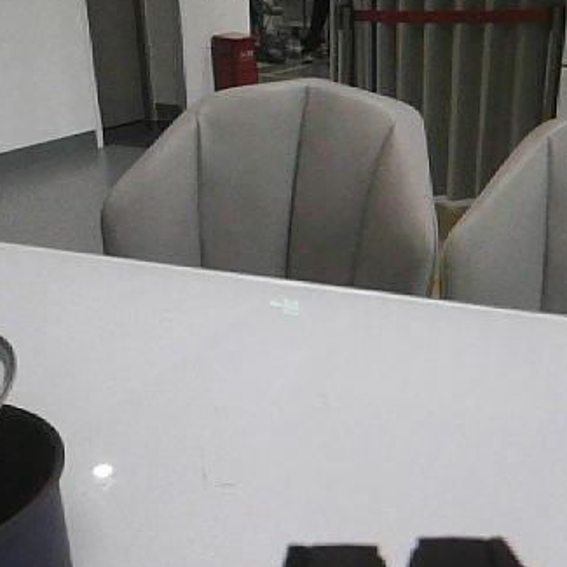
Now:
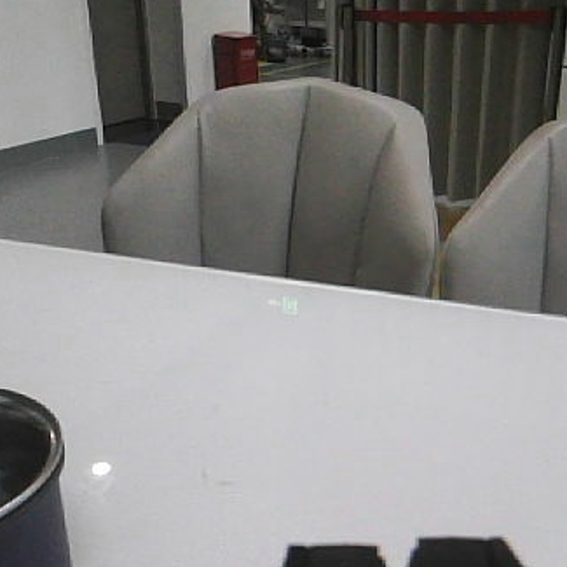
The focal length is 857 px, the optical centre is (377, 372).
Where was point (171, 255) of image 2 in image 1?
[171, 257]
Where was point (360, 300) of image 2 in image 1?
[360, 301]
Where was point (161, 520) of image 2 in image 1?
[162, 523]
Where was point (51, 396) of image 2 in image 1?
[52, 399]
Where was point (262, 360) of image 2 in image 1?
[262, 361]
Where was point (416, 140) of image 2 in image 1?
[414, 140]
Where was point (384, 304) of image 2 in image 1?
[384, 304]
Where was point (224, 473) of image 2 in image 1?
[224, 475]
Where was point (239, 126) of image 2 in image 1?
[238, 127]
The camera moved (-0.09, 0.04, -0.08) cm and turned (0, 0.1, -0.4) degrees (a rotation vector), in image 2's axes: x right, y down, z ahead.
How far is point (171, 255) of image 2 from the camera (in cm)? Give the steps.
Same point in image 1: (171, 257)
Lens distortion: small
Corrected for the turn = (171, 257) rotated by (0, -0.1, 0.4) degrees = (170, 256)
Shift in x = 170 - 171 = -1 px, too small to triangulate
Estimated depth ≈ 123.7 cm
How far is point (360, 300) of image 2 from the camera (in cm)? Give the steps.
Same point in image 1: (360, 301)
Lens distortion: small
Corrected for the turn = (360, 301) rotated by (0, -0.1, 0.4) degrees = (359, 301)
Shift in x = 359 - 360 = -1 px, too small to triangulate
Estimated depth ≈ 89.4 cm
